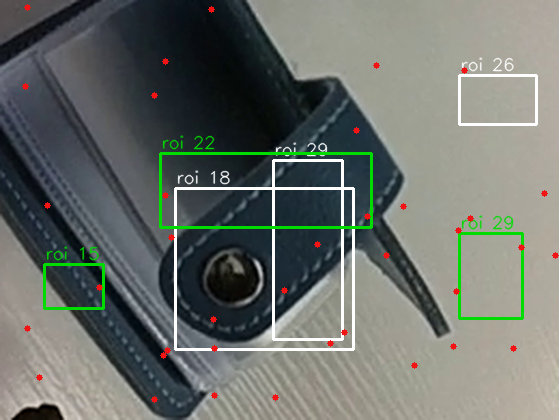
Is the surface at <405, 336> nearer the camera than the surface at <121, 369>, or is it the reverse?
The surface at <121, 369>
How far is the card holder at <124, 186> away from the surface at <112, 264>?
Around 1.9 centimeters
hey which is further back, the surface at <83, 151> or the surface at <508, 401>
The surface at <508, 401>
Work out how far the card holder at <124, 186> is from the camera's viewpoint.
Around 18.0 centimeters
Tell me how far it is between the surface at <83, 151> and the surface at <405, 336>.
Around 13.5 centimeters
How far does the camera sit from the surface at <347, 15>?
Around 26.1 centimeters
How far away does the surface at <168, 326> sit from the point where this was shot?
Around 18.4 centimeters
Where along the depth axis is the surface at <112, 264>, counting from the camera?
Around 17.7 centimeters
